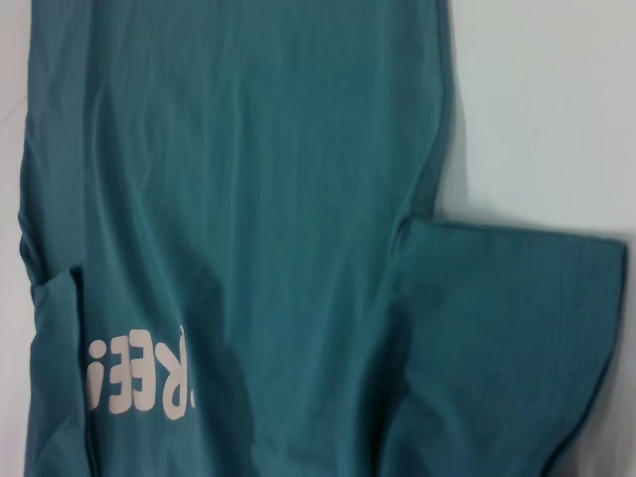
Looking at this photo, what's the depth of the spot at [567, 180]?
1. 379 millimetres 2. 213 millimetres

2

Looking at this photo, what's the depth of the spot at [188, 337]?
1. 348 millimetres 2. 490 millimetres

1

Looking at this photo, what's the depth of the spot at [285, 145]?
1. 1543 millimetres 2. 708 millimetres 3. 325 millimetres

3

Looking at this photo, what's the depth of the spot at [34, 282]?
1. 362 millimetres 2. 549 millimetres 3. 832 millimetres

2

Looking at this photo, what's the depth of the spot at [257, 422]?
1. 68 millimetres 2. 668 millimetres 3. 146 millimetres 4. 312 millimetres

4

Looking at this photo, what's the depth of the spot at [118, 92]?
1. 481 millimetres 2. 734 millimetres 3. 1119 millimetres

1

